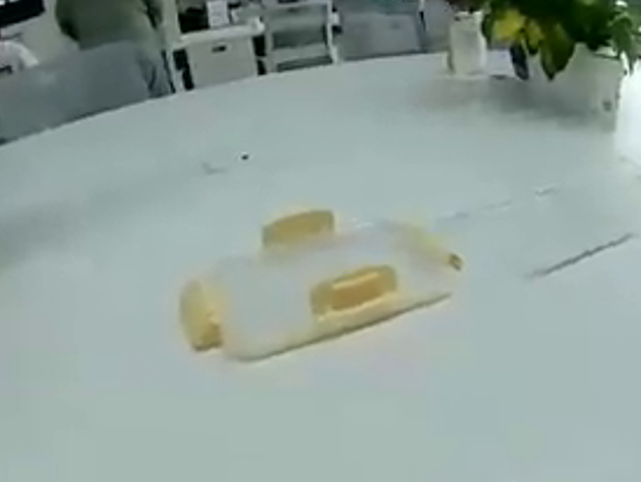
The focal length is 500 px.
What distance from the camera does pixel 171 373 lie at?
0.289m

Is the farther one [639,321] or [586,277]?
[586,277]

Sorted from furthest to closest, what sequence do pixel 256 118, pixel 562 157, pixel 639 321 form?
pixel 256 118 > pixel 562 157 > pixel 639 321

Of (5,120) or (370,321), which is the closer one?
(370,321)

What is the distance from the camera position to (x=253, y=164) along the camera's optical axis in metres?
0.607

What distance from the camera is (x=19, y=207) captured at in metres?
0.580

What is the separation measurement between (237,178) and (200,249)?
16.1cm

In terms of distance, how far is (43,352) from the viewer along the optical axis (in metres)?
0.311

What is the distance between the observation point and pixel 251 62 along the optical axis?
3.064 meters

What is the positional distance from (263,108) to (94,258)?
526 millimetres

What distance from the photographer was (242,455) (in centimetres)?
23.3

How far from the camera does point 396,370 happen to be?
0.925 feet

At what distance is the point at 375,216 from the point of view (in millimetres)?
455

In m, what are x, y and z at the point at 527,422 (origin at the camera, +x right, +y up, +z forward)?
(0.116, -0.093, 0.240)

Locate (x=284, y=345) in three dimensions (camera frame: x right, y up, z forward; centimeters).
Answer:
(-2.2, -6.5, 30.3)

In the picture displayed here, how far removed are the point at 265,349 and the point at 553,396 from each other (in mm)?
178

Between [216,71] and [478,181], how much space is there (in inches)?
110.96

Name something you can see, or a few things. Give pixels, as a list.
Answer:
- clear container (312, 284)
